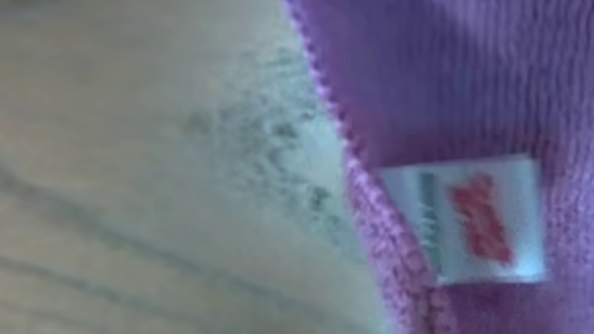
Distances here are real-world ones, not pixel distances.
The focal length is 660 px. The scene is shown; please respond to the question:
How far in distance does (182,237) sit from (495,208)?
2.85 inches

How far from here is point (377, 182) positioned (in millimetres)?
122

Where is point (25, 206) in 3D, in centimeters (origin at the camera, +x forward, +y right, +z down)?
(16.6, -6.0, 0.9)

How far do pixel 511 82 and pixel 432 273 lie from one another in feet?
0.133

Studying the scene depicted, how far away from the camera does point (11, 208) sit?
16.8cm

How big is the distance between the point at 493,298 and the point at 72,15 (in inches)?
3.79

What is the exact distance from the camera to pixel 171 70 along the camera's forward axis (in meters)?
0.134

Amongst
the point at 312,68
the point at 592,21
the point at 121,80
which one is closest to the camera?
the point at 592,21

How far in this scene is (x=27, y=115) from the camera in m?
0.152

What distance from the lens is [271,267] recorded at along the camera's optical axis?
0.150 meters

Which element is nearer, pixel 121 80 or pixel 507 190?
pixel 507 190

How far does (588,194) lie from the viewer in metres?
0.108

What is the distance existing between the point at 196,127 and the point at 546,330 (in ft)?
0.262

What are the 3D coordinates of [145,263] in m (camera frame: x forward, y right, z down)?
(0.162, -0.033, 0.022)

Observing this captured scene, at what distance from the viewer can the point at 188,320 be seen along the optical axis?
0.167 m

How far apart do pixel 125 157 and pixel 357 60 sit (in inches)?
2.33

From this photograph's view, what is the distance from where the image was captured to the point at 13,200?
16.6cm

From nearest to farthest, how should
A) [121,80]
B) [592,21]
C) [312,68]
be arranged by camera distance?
[592,21] < [312,68] < [121,80]

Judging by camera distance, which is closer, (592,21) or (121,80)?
(592,21)

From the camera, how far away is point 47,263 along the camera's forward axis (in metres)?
0.173

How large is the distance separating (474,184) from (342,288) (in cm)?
4.5

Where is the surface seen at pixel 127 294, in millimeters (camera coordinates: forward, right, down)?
(169, -39, 31)

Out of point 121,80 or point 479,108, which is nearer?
point 479,108
